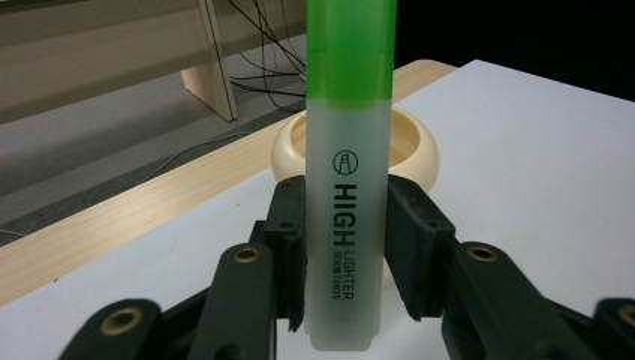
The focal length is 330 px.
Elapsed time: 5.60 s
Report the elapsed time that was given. 5.60 s
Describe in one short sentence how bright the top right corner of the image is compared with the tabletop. The top right corner is almost black, while the tabletop is much brighter.
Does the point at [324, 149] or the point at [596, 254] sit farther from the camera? the point at [596, 254]
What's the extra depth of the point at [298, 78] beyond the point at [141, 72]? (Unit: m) 0.750 m
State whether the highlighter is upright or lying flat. Upright
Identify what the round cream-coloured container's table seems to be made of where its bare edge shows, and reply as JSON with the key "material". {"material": "wood"}
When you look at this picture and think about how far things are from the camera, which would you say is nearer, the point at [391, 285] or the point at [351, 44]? the point at [351, 44]
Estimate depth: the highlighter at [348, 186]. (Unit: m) 0.091 m
